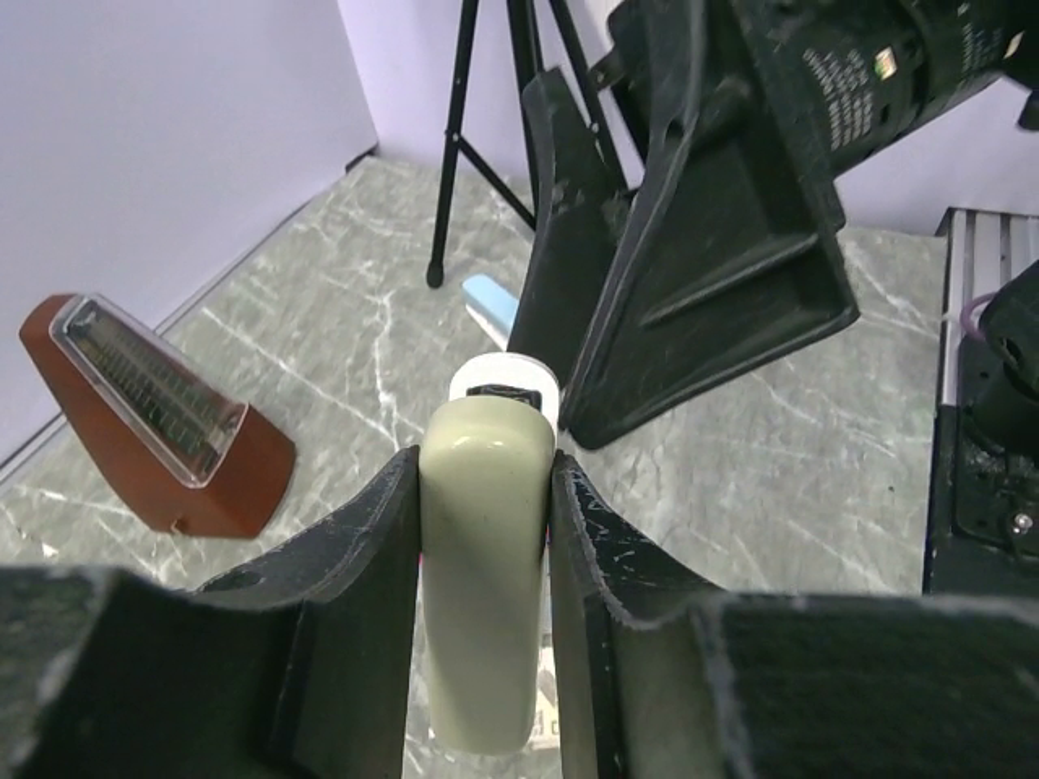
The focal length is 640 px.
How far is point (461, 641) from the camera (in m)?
0.152
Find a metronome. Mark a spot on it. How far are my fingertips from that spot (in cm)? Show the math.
Where the fingertips would meet: pixel (492, 469), depth ≈ 14.9 cm
Metronome: pixel (192, 458), depth ≈ 44.6 cm
Ahead = object depth − fingertip depth = 44.6 − 14.9 = 29.7 cm
Right of the fingertips ≈ -22.3 cm
Down from the fingertips ≈ 2.8 cm
Distance = √(ahead² + right² + down²) = √(29.7² + (-22.3)² + 2.8²) = 37.2 cm
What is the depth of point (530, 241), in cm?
69.9
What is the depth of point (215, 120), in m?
0.684
